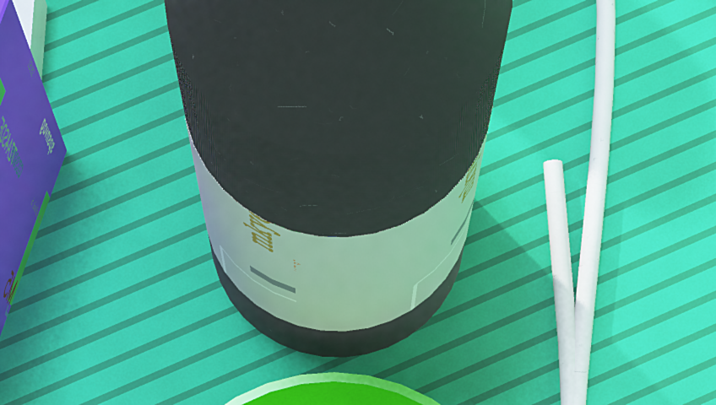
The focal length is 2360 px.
Of point 5,200 and point 356,232, the more distant from the viewpoint is point 5,200.
Of point 214,374 and point 219,204, the more distant from the viewpoint is point 214,374.
Of point 328,136 and point 177,139, the more distant from the viewpoint is point 177,139.
The camera depth at point 43,3 is 0.828m.
From point 328,136 to point 43,3 it is 0.278m.
A string stretched from point 5,200 to point 177,139 would measure 0.092m.
As the crow flies, point 356,232 to point 214,374 is 0.166m.
